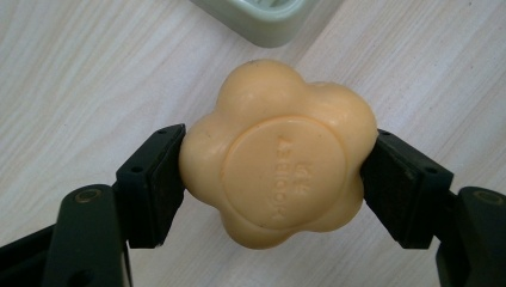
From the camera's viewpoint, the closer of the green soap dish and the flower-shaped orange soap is the flower-shaped orange soap.
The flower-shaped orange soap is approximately 6.3 cm in width.
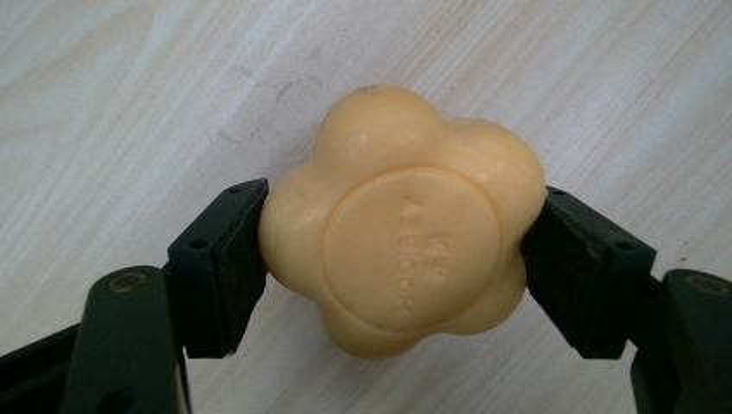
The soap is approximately 6.0 cm in width.
